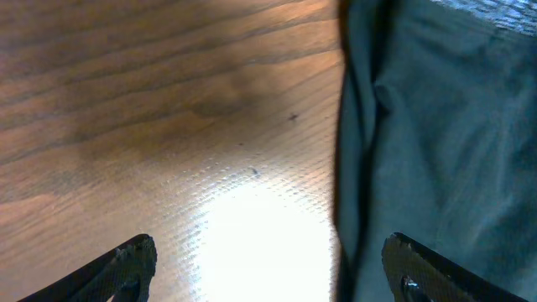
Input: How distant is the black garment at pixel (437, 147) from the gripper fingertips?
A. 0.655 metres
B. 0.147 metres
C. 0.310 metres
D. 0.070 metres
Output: B. 0.147 metres
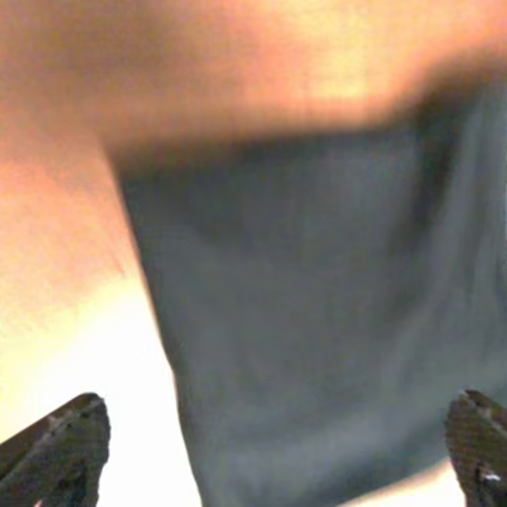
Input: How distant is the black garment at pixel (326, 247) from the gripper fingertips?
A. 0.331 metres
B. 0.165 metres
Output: B. 0.165 metres
